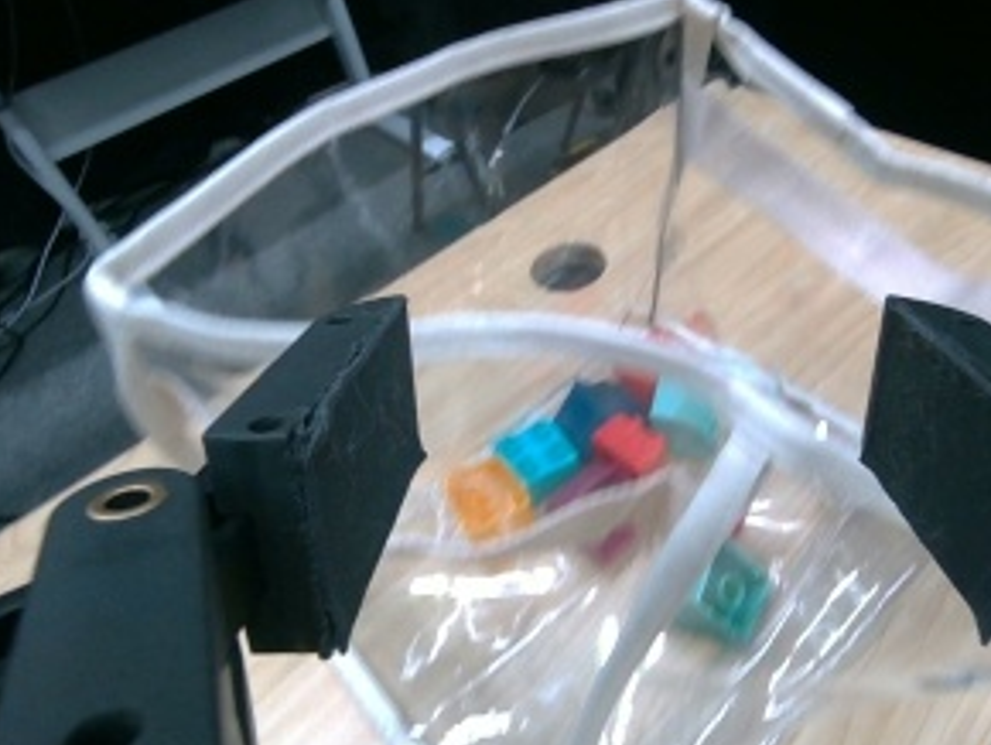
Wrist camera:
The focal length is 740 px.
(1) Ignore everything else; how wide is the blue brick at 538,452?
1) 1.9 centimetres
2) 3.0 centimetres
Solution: 2
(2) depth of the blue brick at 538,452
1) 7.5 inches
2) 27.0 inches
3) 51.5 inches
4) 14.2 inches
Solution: 4
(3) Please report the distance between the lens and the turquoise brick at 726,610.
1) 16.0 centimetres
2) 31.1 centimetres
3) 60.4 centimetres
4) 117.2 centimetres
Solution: 2
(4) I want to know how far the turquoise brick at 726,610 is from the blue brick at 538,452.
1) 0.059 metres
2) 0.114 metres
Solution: 2
